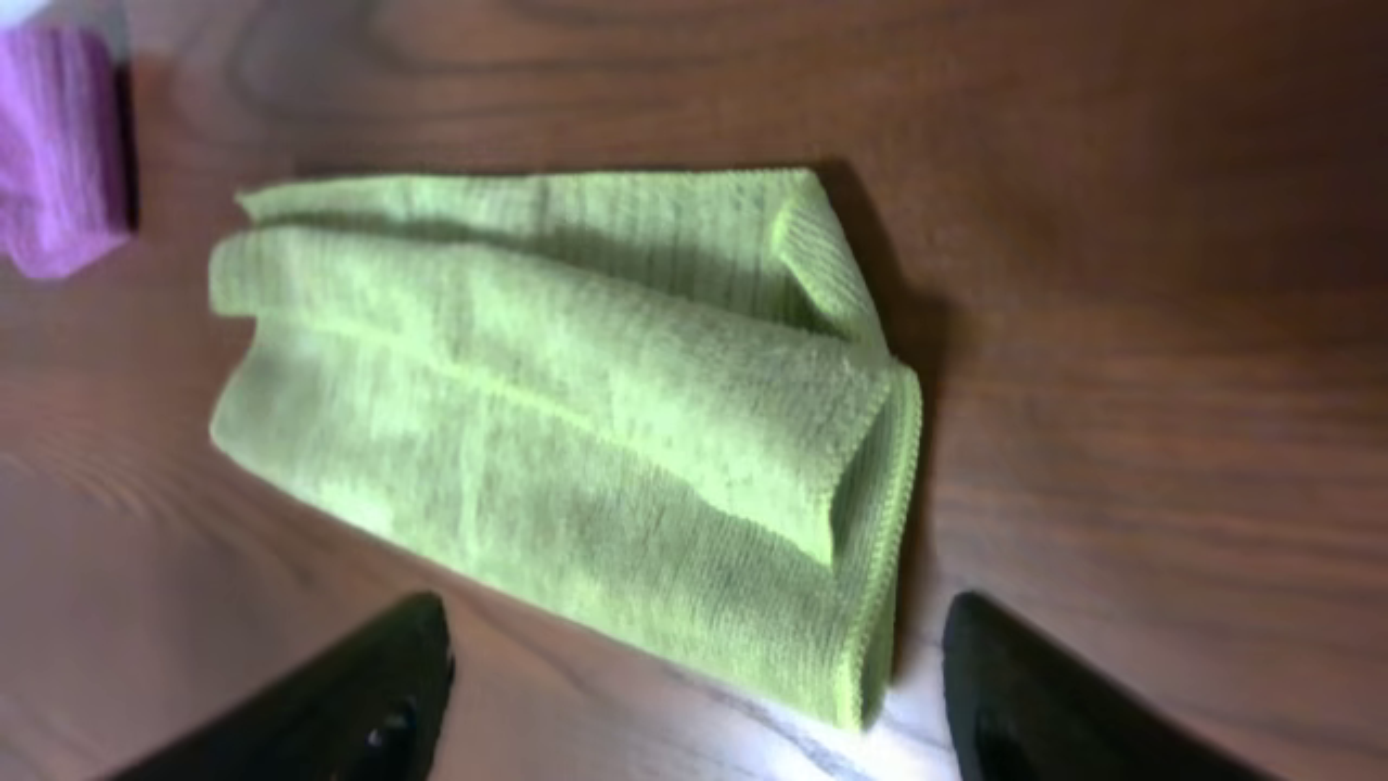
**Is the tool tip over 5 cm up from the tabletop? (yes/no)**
yes

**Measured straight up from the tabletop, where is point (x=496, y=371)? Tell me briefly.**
Its height is 1.6 cm.

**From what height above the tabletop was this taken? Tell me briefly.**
It's 17.2 cm up.

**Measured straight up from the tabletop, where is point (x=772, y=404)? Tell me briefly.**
Its height is 3.2 cm.

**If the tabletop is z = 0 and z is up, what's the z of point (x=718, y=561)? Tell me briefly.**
It's 1.8 cm up.

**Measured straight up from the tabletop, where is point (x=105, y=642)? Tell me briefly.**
It's 0.0 cm up.

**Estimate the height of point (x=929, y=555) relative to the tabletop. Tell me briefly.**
It's 0.0 cm up.

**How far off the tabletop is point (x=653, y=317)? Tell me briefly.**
Its height is 2.8 cm.

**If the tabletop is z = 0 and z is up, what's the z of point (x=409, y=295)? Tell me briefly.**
Its height is 2.2 cm.

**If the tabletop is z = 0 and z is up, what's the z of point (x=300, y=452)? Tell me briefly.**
It's 2.0 cm up.

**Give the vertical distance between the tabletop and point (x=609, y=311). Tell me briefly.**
It's 2.9 cm up.

